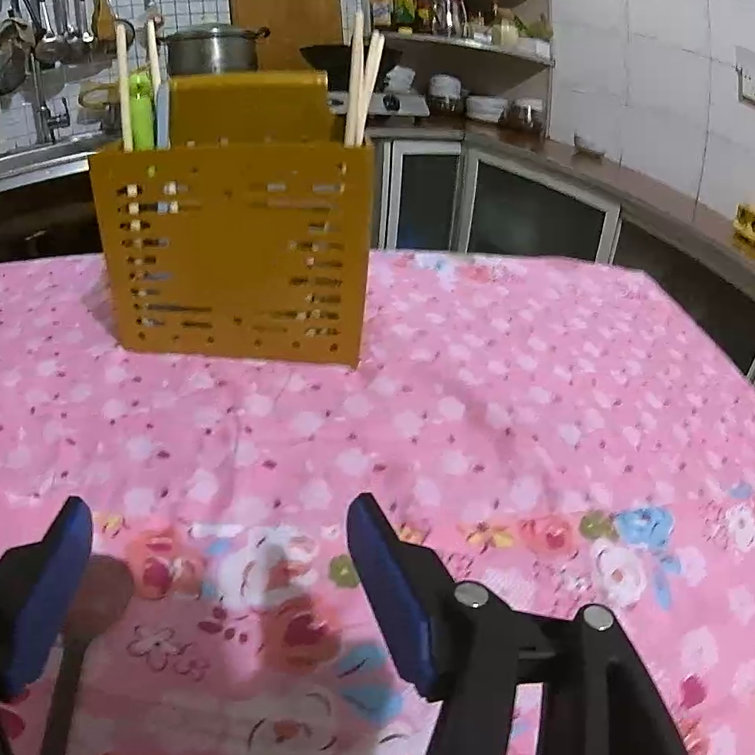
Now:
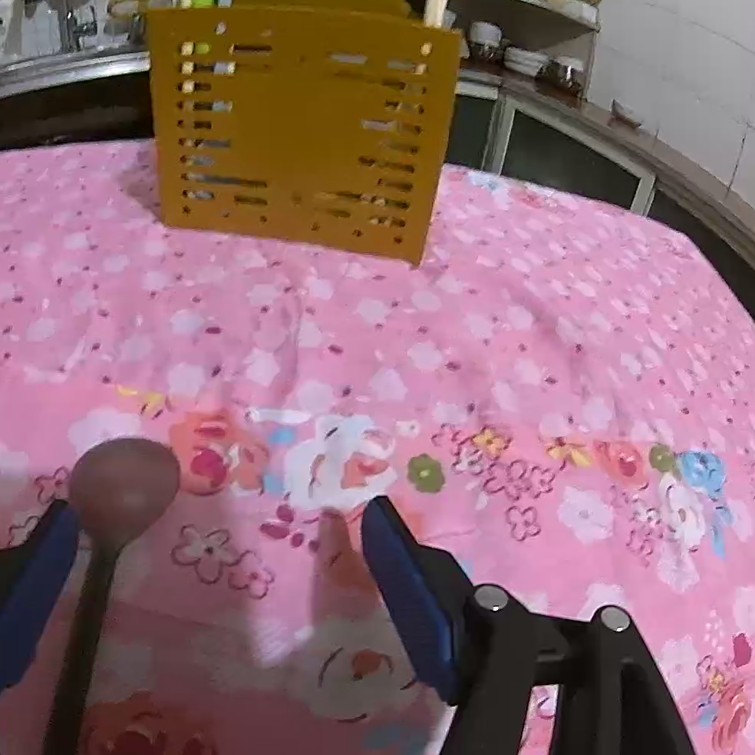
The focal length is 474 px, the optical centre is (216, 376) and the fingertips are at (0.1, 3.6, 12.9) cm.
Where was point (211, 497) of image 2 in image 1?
[160, 601]
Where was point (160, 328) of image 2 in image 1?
[118, 454]
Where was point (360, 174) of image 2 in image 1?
[292, 293]
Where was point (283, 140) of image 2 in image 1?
[220, 269]
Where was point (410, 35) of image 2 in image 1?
[327, 158]
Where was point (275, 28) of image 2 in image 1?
[201, 167]
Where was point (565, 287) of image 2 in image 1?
[504, 365]
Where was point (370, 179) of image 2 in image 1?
[302, 297]
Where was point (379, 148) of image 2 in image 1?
[307, 268]
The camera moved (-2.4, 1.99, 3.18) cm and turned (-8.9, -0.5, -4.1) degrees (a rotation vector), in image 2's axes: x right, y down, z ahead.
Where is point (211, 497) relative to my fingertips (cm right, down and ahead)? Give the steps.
Same point in image 1: (160, 601)
Lens distortion: too large to triangulate
Depth by eye ≈ 14.4 cm
Right of the camera = (x − centre x) × depth ÷ focal length = (211 − 216) × 14.4 ÷ 474 = -0.2 cm
Down from the camera = (y − centre y) × depth ÷ focal length = (497 − 376) × 14.4 ÷ 474 = 3.7 cm
Offset = (right, down, depth) − fingertips = (-0.2, 3.7, 14.4) − (0.1, 3.6, 12.9) = (-0.3, 0.1, 1.5) cm
Would closing now pinch that exact spot? maybe
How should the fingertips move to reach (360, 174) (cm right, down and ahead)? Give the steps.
Same point in image 1: (292, 293)
Lens distortion: too large to triangulate
Depth by eye ≈ 21.5 cm
Right of the camera ≈ 7.2 cm
Down from the camera ≈ -10.1 cm
Offset = (right, down, depth) − fingertips = (7.2, -10.1, 21.5) − (0.1, 3.6, 12.9) = (7.1, -13.7, 8.6) cm
Would closing now pinch that exact spot? no
